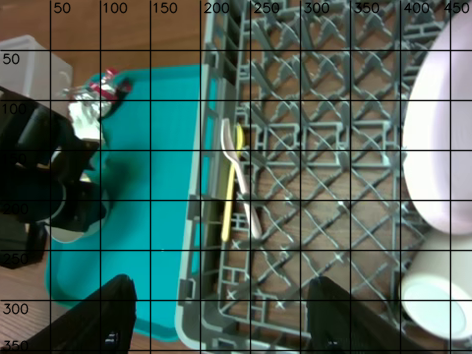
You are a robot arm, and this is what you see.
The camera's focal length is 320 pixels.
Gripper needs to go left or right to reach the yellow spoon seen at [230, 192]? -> Right.
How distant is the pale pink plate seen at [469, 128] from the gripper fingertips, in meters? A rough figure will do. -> 0.31m.
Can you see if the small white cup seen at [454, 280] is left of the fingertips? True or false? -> False.
